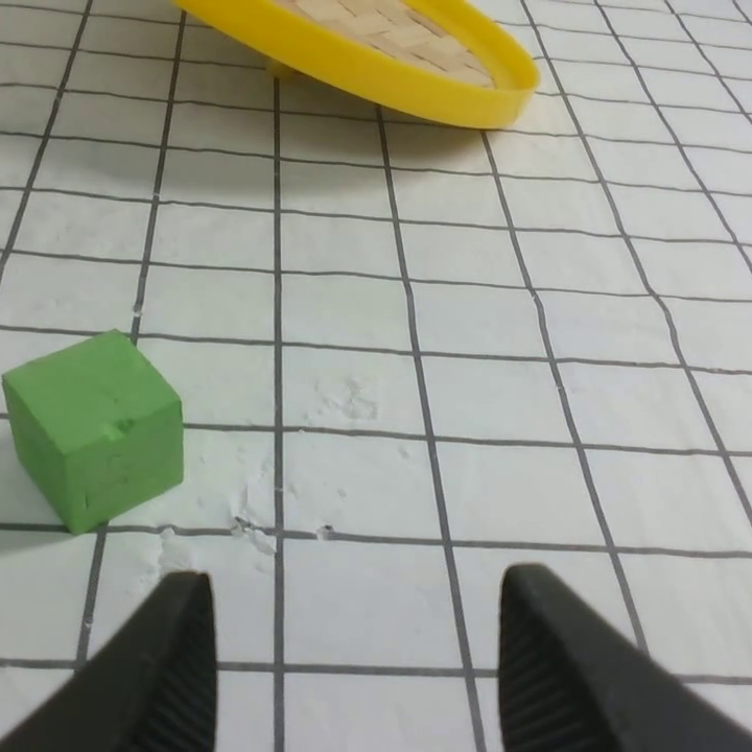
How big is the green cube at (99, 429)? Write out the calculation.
Actual size ≈ 4.7 cm
Edge pixels: (57, 351), (140, 503)
Size in the image = √((140 − 57)² + (503 − 351)²) = 173 px
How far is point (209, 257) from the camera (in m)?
0.345
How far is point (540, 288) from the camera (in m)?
0.351
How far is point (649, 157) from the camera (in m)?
0.429
